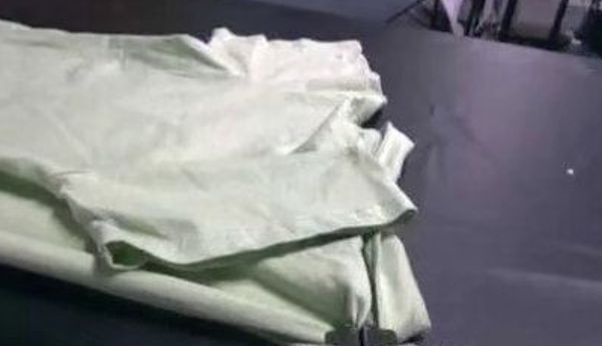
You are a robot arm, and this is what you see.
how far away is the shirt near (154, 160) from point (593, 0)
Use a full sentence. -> Point (593, 0) and the shirt near (154, 160) sit about 396.7 centimetres from each other.
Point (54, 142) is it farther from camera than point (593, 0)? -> no
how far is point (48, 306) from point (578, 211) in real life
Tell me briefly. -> Straight-line distance, point (578, 211) to point (48, 306): 33.7 centimetres.
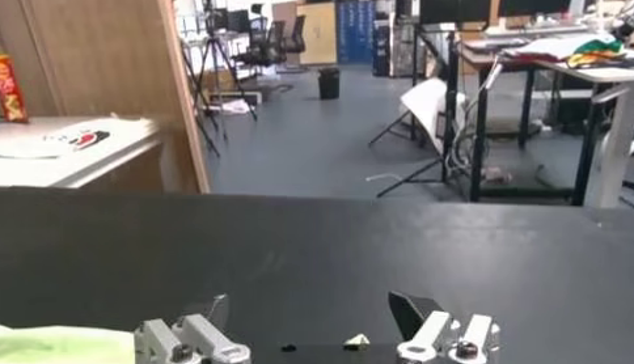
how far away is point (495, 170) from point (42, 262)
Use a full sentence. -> Point (42, 262) and point (495, 170) sit about 263.3 centimetres from each other.
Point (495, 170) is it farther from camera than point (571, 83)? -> no
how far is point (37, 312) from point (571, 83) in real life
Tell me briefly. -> Straight-line distance, point (571, 83) to point (37, 312): 396.2 centimetres.
